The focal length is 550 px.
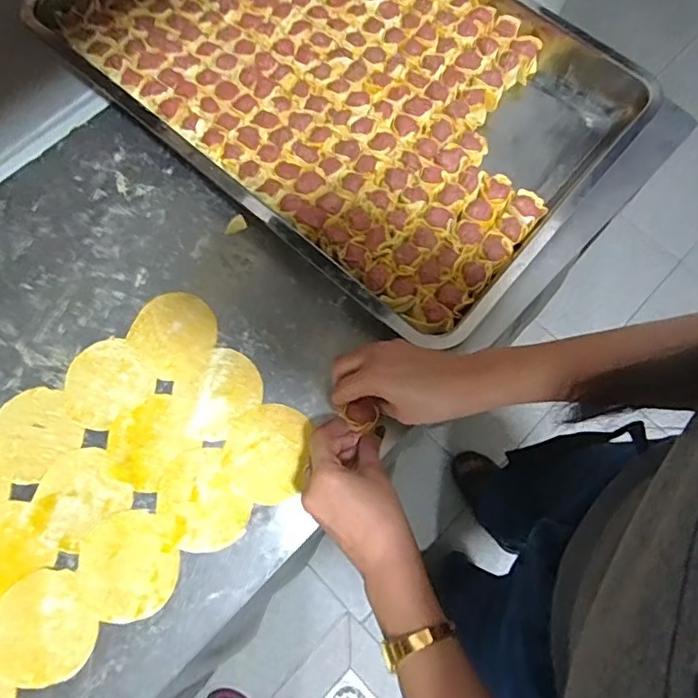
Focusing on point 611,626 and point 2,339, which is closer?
point 611,626

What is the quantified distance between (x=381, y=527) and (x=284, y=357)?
0.617ft

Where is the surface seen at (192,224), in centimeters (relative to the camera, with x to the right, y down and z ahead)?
(-16.0, -13.0, 56.5)

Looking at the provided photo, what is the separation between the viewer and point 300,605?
1.233 metres

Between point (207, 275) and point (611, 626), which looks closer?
point (611, 626)

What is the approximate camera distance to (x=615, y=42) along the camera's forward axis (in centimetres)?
161.3

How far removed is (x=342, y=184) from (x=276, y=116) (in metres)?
0.105

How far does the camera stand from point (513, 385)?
40.7 centimetres

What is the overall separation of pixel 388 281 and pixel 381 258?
2.6 centimetres

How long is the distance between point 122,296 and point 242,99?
9.28 inches

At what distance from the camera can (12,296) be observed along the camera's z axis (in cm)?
54.8

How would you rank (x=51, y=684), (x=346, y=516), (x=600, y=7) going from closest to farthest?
1. (x=346, y=516)
2. (x=51, y=684)
3. (x=600, y=7)

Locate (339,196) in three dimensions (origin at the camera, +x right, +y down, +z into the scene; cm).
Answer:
(-0.9, -15.2, 53.4)

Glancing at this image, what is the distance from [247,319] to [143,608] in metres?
0.259

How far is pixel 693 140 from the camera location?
165.1 centimetres

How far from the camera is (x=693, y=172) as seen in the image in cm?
163.3

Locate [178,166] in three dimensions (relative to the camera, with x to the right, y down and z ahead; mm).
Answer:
(-179, -196, 581)

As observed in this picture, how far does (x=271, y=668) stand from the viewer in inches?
47.14

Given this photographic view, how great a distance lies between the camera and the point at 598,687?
0.199 metres

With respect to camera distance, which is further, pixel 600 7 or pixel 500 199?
pixel 600 7

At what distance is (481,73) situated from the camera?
56.9 cm

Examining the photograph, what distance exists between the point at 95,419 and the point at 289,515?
19.7cm

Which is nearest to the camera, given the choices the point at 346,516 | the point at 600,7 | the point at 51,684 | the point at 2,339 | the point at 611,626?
the point at 611,626
